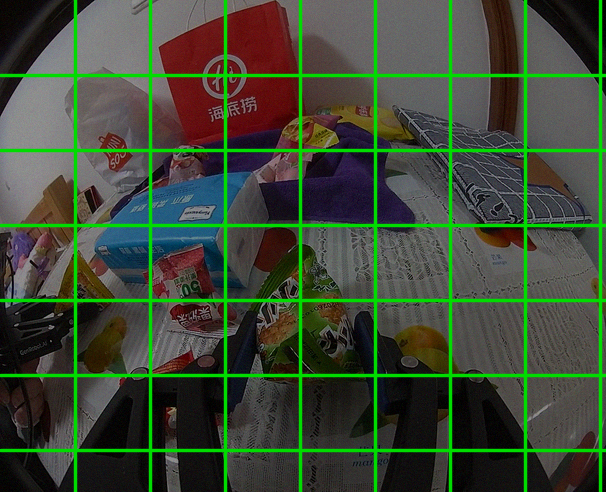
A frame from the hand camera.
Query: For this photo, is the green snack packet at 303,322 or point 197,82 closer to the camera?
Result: the green snack packet at 303,322
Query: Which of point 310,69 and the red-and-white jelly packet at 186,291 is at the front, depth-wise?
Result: the red-and-white jelly packet at 186,291
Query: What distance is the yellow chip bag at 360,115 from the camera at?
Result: 0.347 m
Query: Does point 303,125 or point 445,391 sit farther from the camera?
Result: point 303,125
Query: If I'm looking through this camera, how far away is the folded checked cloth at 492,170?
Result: 0.216 m
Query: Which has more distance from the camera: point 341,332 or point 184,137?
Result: point 184,137
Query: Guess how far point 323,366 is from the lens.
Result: 0.088 m
